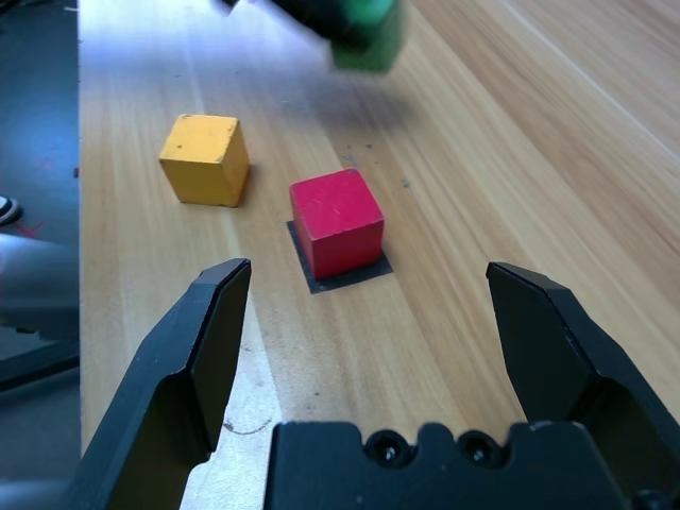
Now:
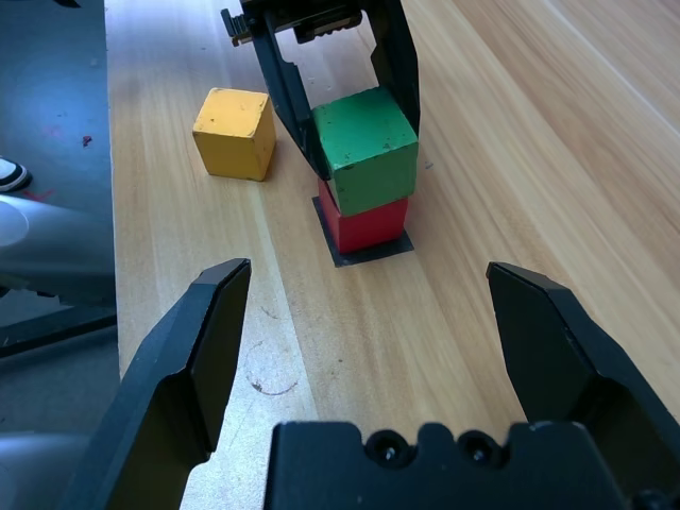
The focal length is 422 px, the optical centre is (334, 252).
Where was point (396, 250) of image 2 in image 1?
[374, 273]
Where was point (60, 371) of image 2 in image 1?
[49, 408]
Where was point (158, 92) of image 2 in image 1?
[131, 121]
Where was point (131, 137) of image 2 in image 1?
[101, 167]
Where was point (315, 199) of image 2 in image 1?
[289, 223]
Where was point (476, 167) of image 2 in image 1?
[455, 184]
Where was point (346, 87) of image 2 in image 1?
[323, 109]
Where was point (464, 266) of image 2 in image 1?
[446, 287]
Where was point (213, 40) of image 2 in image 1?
[186, 68]
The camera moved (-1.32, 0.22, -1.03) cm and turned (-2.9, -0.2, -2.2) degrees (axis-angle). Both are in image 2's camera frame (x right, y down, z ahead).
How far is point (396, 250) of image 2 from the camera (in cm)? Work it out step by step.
Match in image 1: (374, 273)
Lens distortion: small
Without the rotation = (374, 273) rotated by (2.9, 0.2, 2.2) degrees = (375, 253)
Disparity in x = 375 - 396 = -21 px
Pixels from centre = 375 - 334 = 41 px
Depth = (focal length * move right - pixels from centre * move ahead) / disparity = (422 * (-1.32) - 41 * (-1.03)) / (-21) = (-557.04 - (-42.23)) / (-21) = -514.81 / (-21) = 24.5 cm
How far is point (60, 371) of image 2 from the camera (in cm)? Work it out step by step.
Match in image 1: (49, 408)
Lens distortion: small
Without the rotation = (49, 408) rotated by (2.9, 0.2, 2.2) degrees = (51, 373)
Disparity in x = 51 - 60 = -9 px, too small to triangulate
Depth by eye ~ 93.7 cm
